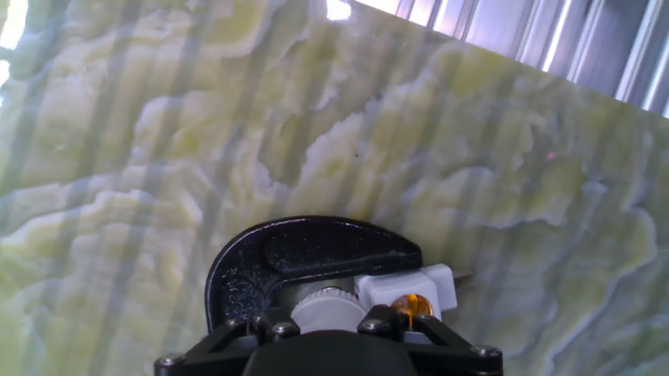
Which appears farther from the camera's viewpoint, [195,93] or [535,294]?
[535,294]

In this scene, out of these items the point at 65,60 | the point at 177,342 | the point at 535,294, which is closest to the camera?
the point at 65,60

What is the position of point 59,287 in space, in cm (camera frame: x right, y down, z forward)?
(-17.2, 6.4, 29.4)

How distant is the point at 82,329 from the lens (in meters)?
0.298

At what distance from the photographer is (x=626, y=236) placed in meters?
0.332

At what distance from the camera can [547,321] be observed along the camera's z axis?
0.332 m

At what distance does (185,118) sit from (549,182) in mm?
242

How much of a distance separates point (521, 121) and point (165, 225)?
24.0 centimetres

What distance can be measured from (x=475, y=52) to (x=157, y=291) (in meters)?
0.255

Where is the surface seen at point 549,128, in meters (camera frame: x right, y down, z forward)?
(0.142, -0.037, 0.318)

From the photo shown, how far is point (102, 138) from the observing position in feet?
0.944

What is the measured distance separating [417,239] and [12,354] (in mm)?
267

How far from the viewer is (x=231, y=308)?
0.291m

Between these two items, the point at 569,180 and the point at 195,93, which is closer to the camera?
the point at 195,93

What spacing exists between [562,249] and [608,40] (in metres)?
0.144

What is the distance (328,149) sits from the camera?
0.303 m

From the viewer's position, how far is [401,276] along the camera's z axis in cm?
28.7

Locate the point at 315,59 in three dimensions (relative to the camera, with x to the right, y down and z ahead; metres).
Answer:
(-0.014, -0.078, 0.297)

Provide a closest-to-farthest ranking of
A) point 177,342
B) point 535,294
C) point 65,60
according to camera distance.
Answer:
point 65,60 < point 177,342 < point 535,294

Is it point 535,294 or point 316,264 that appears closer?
point 316,264

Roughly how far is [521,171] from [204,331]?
23.4 centimetres

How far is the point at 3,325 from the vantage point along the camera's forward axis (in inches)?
11.51

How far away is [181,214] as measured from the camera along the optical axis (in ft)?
0.974
